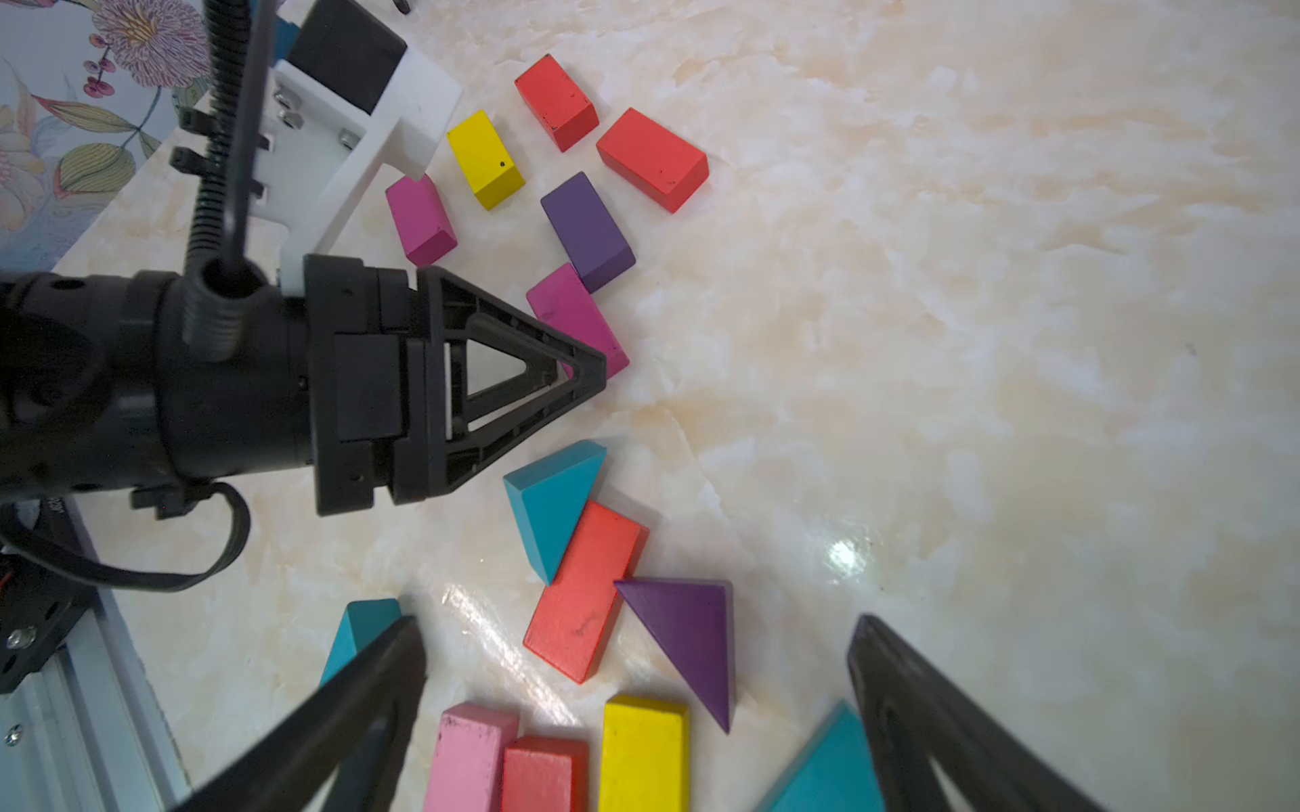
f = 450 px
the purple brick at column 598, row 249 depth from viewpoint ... 234 mm
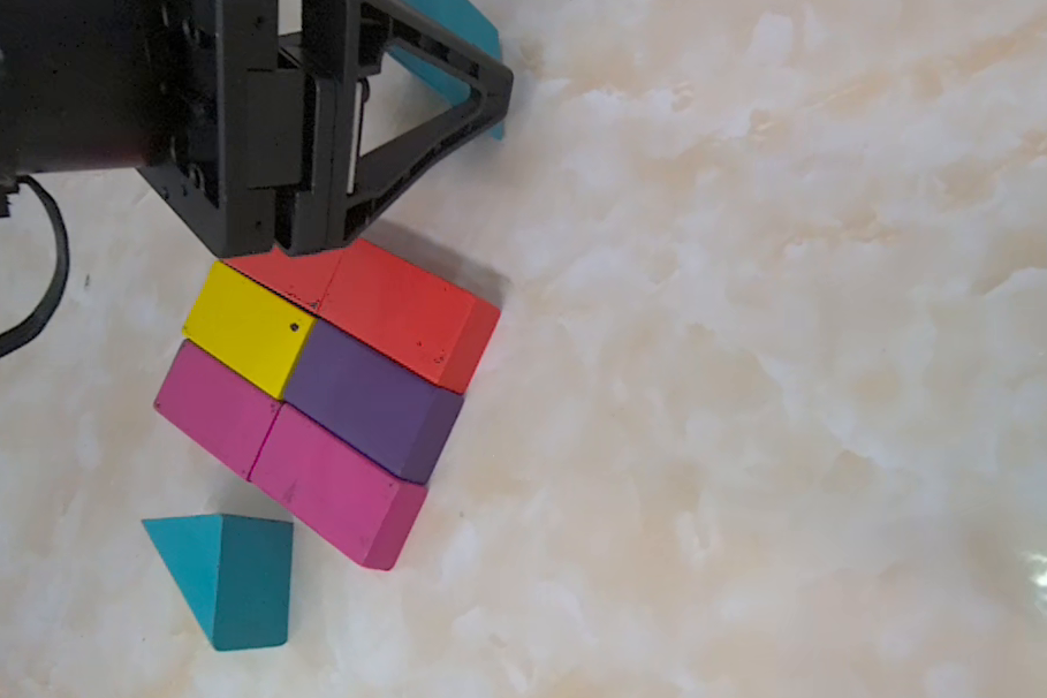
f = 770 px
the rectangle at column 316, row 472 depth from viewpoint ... 257 mm
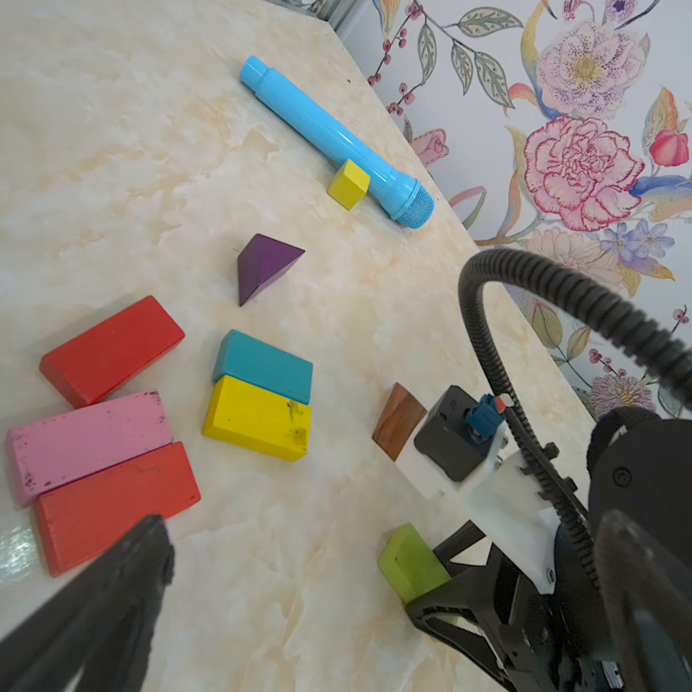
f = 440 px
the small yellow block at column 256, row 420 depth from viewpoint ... 254 mm
